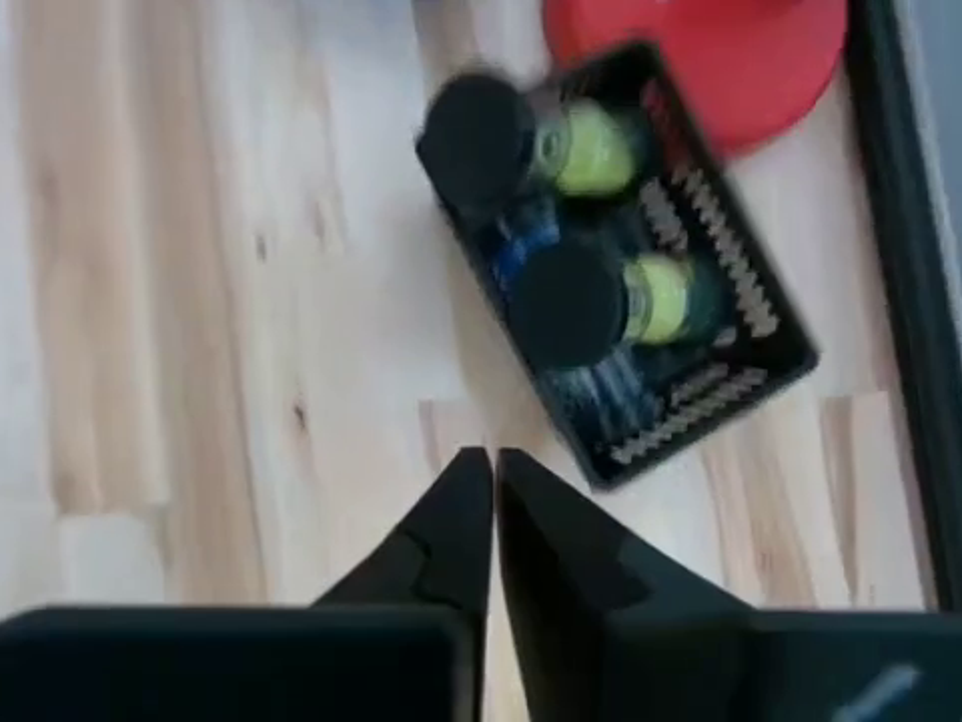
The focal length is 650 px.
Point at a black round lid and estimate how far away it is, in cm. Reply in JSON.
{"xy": [566, 313], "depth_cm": 22.1}
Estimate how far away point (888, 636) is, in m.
0.04
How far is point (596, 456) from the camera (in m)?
0.26
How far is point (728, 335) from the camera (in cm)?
27.6
